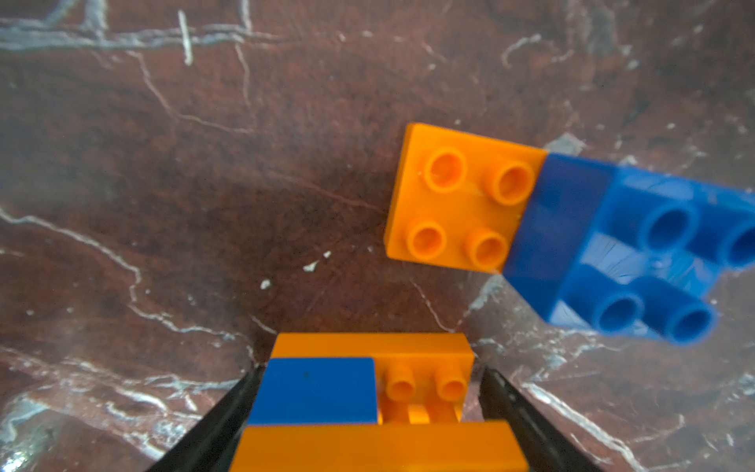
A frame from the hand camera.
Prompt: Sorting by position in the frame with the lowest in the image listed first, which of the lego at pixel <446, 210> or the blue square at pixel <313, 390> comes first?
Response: the blue square

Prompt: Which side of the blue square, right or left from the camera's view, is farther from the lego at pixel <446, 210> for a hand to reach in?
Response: left

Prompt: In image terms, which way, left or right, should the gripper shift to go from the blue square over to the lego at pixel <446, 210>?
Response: right

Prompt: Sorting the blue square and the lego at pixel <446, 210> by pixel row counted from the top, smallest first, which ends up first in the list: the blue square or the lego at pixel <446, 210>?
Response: the lego

